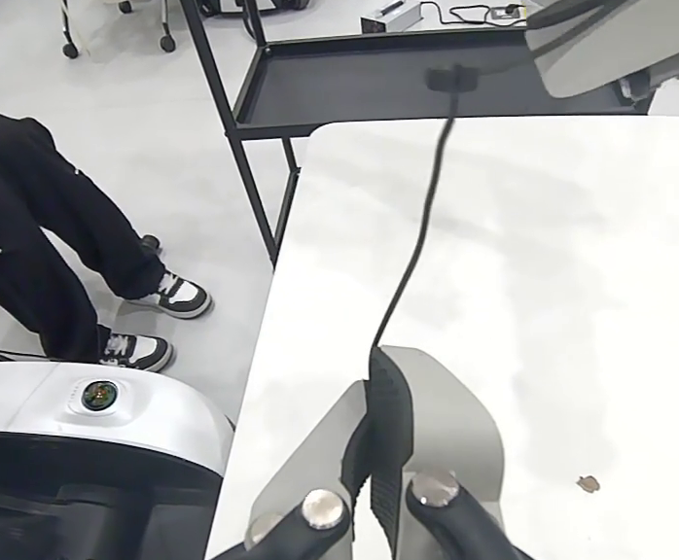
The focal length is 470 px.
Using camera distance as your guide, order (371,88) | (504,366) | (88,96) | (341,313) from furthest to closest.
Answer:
(88,96), (371,88), (341,313), (504,366)

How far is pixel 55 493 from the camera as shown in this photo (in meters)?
0.63

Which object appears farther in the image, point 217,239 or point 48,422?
point 217,239

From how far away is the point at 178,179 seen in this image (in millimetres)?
1424

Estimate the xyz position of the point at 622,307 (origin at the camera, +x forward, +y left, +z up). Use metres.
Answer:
(0.350, -0.219, -0.022)

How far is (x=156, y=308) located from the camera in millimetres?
1110

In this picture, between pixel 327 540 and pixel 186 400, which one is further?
pixel 186 400

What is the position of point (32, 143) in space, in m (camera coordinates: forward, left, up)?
(0.865, 0.518, 0.224)

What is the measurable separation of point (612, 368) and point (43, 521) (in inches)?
27.68

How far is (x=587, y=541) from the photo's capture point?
24.7 centimetres

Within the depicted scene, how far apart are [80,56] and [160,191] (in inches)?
38.88

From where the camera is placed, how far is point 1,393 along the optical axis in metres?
0.65

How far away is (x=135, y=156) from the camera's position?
1.52 metres

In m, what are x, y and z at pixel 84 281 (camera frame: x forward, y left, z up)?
(1.172, 0.606, -0.014)

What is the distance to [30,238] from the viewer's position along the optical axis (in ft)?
2.74

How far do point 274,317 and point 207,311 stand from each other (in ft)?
2.47

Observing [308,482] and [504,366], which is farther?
[504,366]

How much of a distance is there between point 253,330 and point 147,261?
0.848ft

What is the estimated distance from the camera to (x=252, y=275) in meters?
1.16

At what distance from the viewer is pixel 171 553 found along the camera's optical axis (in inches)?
22.88

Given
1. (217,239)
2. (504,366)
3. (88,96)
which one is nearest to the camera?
(504,366)

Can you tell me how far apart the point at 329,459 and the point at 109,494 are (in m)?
0.67

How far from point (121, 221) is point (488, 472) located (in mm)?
1032
